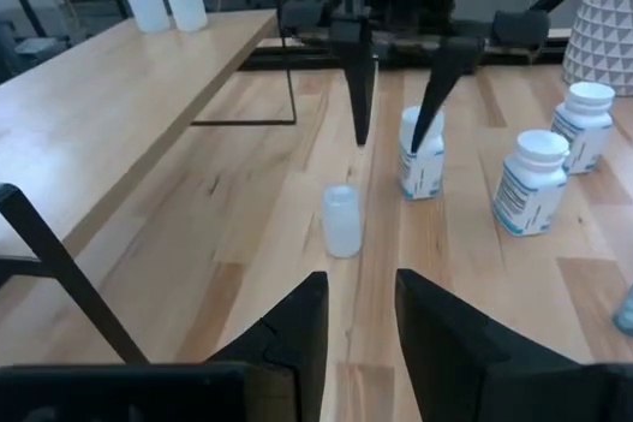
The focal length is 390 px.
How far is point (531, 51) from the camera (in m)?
0.244
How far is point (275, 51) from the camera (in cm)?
76.2
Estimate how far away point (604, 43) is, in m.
0.508
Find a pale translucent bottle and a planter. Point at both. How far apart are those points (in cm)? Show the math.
Pale translucent bottle: at (340, 220), depth ≈ 31.1 cm
Planter: at (628, 31), depth ≈ 48.6 cm
Offset across the image ≈ 44.1 cm
Depth offset = 48.6 - 31.1 = 17.5 cm
Distance = sqrt(offset across the image^2 + depth offset^2) = sqrt(44.1^2 + 17.5^2) = 47.4 cm
